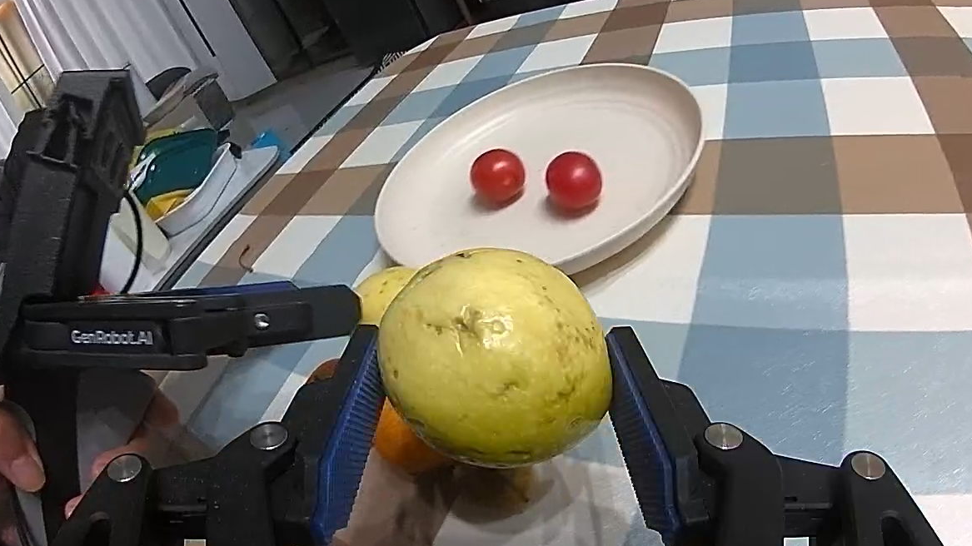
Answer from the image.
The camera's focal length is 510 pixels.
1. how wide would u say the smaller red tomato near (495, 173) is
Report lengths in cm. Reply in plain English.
I'd estimate 3.1 cm.
